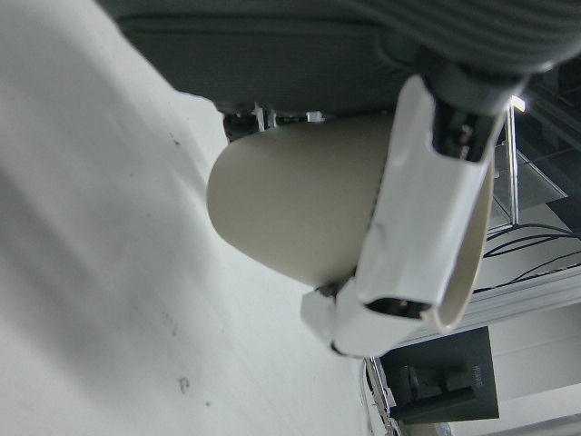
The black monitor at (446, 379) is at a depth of 50.6 in.
